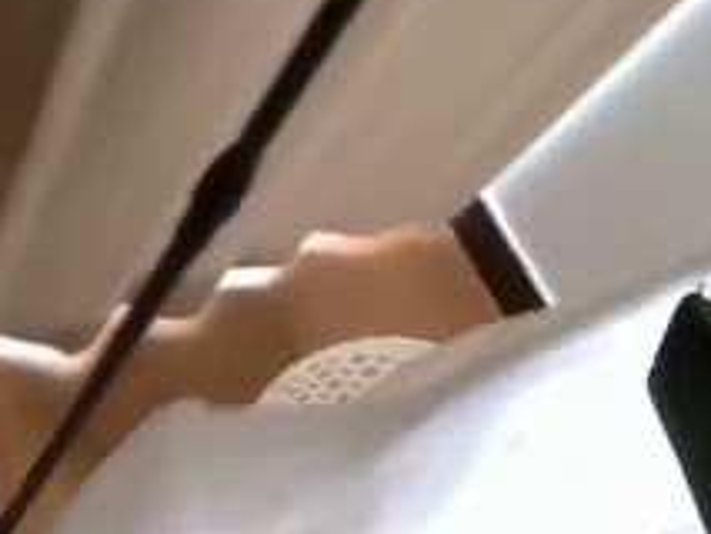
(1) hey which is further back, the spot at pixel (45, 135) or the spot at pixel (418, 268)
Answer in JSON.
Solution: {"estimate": "spot at pixel (418, 268)"}
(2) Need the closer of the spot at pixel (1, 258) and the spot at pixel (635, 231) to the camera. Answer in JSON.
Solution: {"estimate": "spot at pixel (1, 258)"}
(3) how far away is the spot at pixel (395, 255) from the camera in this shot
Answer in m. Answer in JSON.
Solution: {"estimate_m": 1.83}
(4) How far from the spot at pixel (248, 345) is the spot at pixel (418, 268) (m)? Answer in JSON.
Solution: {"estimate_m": 0.37}
